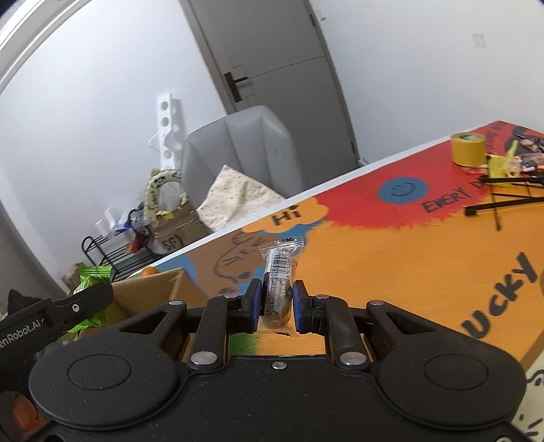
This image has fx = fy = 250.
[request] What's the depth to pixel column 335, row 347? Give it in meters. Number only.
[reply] 0.06
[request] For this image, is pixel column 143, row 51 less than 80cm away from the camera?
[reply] no
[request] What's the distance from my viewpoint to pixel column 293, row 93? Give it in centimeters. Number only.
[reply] 170
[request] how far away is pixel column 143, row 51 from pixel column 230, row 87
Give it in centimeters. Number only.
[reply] 73
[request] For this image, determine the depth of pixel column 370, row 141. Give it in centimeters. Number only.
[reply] 169
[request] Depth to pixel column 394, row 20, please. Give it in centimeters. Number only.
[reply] 77
